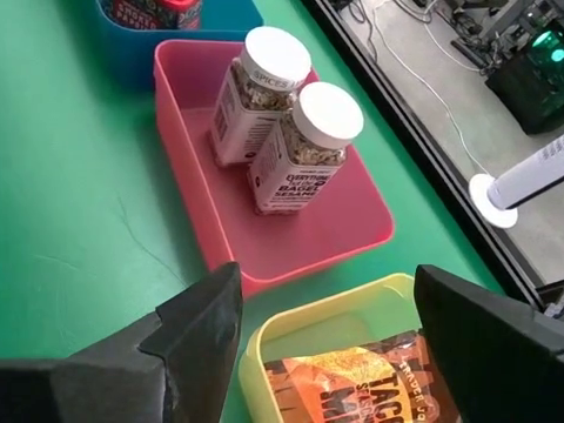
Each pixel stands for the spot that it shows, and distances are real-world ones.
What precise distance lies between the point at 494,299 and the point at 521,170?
81.09 inches

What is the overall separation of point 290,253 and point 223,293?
22.5 cm

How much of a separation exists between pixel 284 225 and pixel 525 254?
2.041m

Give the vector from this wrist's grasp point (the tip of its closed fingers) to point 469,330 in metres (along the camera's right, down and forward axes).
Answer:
(0.026, 0.007, -0.028)

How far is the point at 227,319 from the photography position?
0.091 metres

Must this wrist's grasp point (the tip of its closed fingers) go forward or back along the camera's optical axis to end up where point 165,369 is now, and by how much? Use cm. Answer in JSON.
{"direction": "back", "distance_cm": 4.8}

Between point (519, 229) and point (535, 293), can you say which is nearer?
point (535, 293)

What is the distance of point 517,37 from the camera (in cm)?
273.2

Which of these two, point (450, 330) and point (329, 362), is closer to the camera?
point (450, 330)

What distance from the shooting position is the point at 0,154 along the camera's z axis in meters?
0.267

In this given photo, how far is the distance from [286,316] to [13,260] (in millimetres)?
174

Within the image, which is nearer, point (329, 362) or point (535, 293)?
point (329, 362)

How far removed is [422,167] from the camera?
427 millimetres

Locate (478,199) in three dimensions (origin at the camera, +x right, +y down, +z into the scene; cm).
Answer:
(102.2, -6.4, 193.9)

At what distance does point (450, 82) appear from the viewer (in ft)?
8.065

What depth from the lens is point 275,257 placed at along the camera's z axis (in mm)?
305

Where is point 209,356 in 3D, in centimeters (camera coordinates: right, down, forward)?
(-1.5, 3.1, 8.1)

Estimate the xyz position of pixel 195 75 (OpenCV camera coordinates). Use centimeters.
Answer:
(-6.9, -10.9, 31.0)

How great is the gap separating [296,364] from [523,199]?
201.1cm

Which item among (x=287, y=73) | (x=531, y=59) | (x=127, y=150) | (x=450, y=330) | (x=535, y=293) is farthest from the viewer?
(x=531, y=59)

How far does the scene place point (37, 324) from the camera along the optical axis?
23.0 centimetres

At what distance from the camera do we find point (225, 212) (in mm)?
307

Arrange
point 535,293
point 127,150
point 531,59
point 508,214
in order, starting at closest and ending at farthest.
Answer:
1. point 127,150
2. point 535,293
3. point 508,214
4. point 531,59

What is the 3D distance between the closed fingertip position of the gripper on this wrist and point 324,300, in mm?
119

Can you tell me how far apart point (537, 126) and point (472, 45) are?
790 mm

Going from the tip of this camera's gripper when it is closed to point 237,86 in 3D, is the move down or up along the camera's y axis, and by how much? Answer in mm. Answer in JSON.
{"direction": "up", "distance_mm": 104}

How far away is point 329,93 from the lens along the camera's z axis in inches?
9.69
